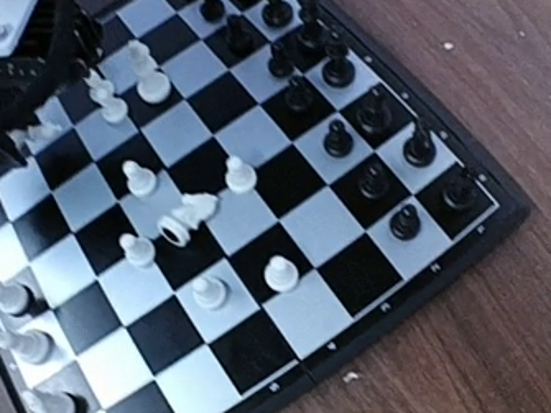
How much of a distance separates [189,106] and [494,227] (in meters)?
0.18

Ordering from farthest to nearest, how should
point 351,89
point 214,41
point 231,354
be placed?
1. point 214,41
2. point 351,89
3. point 231,354

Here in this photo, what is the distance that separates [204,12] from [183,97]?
0.06 m

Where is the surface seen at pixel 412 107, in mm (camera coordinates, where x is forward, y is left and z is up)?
(301, -76, 54)

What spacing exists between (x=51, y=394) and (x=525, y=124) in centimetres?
30.0

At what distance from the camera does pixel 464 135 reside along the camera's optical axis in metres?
0.31

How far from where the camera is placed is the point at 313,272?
27.5 cm

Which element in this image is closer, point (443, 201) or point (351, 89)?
point (443, 201)

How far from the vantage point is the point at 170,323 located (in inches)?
10.74

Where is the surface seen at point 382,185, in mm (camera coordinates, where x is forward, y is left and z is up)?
(279, -54, 10)

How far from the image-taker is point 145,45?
340 millimetres

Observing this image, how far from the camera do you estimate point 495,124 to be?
309mm

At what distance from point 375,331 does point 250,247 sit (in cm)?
7.5

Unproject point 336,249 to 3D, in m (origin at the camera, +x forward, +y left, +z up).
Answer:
(0.278, -0.030, -0.021)

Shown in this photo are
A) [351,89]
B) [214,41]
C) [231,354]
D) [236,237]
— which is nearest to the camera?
[231,354]

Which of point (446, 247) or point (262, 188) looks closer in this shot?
point (446, 247)

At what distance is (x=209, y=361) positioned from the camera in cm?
26.4

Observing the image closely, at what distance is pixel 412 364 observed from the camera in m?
0.27

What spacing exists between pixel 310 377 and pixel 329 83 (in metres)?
0.16

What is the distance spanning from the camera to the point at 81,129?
32.3cm

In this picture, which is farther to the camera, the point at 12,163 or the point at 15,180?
the point at 15,180

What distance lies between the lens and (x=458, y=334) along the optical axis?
27.0 cm

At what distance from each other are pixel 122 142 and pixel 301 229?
0.12 meters
